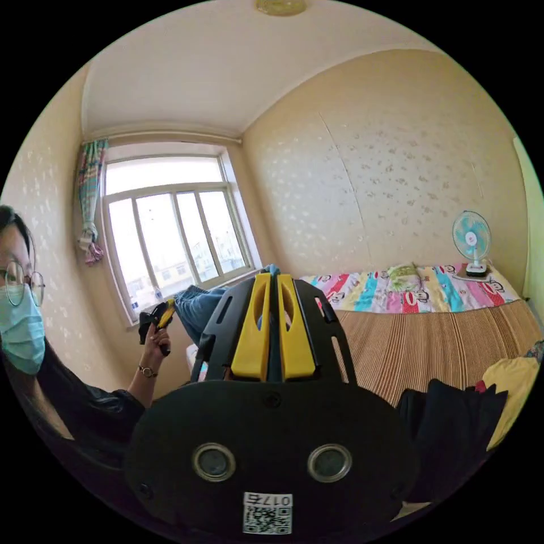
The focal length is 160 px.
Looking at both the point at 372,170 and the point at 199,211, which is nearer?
the point at 372,170

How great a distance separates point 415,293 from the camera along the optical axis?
0.994m

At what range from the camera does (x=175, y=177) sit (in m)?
1.795

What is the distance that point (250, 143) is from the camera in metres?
2.153

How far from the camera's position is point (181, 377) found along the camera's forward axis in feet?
5.116

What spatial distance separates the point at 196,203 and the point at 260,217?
3.427 ft

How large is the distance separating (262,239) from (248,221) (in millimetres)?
372

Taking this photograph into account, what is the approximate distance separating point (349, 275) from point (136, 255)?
8.607 ft

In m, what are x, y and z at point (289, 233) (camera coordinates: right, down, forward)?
(0.251, -0.670, 2.341)

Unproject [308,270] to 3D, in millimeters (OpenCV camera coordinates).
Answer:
(525, -120, 2322)

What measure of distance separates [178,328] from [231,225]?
5.618ft

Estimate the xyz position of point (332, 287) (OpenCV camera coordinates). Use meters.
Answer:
(0.664, 0.100, 1.712)

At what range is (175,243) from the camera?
182.1cm

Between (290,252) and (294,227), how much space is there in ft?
1.300

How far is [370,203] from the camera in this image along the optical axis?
4.911 ft

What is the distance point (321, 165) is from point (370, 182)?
2.188ft

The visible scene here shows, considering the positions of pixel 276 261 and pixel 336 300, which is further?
pixel 276 261

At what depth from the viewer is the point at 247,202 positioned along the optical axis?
2.368m

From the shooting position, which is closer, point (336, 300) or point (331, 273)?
point (336, 300)

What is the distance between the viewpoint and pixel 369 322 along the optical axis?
95.4 centimetres

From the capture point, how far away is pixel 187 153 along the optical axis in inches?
72.22
